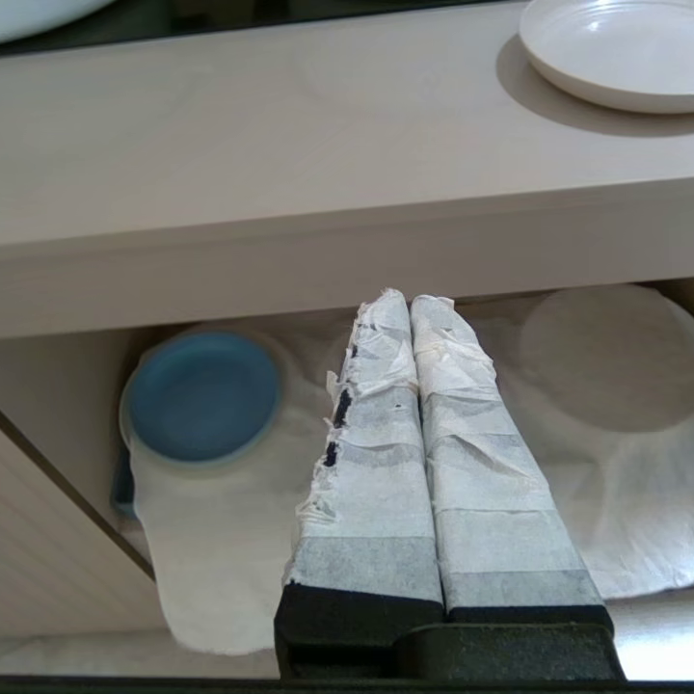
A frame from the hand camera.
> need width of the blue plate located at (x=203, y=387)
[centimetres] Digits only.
19.8
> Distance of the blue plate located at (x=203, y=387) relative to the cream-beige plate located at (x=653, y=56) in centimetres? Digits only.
63.7
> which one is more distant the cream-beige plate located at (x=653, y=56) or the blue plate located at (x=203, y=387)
blue plate
